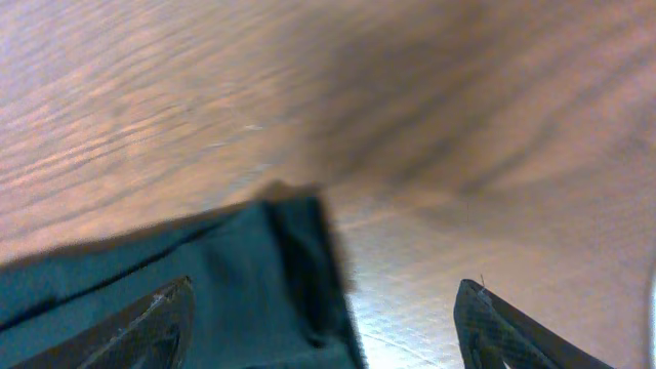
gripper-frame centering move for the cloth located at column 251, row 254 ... Left 1.5 inches, down 1.4 inches.
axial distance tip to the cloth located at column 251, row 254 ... 2.8 inches.
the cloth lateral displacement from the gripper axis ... Left 1.5 inches.
